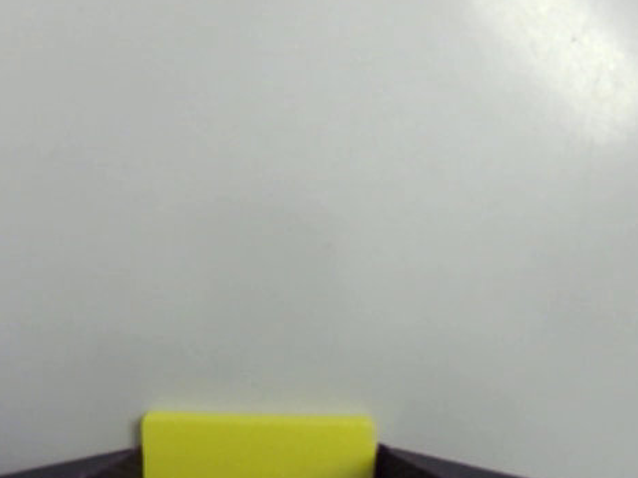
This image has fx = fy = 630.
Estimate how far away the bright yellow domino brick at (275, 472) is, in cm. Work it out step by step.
Actual span ~ 4.3 cm
Endpoints: (143, 469), (372, 475)
Apparent span = sqrt((372 - 143)**2 + (475 - 469)**2) = 229 px
Distance from the camera = focal length * actual span / apparent span = 630 * 4.3 / 229 = 11.8 cm
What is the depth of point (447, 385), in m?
0.111
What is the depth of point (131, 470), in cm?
11.3
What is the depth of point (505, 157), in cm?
10.8
